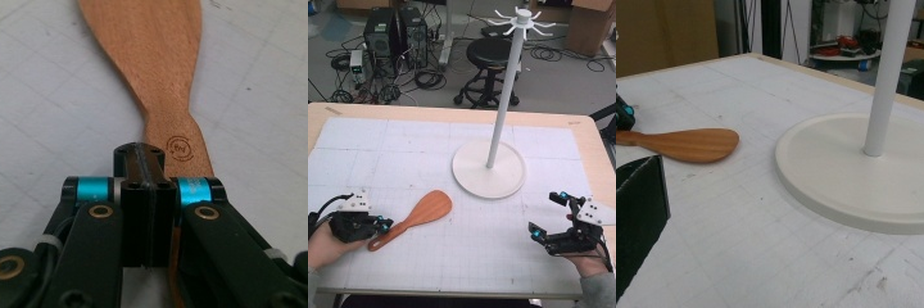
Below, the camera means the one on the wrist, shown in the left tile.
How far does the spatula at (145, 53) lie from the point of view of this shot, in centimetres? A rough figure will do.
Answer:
Approximately 14 centimetres.
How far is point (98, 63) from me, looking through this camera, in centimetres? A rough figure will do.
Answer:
About 14 centimetres.
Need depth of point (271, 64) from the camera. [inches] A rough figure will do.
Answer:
That's 7 inches.
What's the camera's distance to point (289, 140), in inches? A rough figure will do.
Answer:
6 inches from the camera.
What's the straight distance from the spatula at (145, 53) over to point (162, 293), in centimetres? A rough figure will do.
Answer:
I get 11 centimetres.
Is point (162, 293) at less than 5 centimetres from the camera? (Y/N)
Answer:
N.
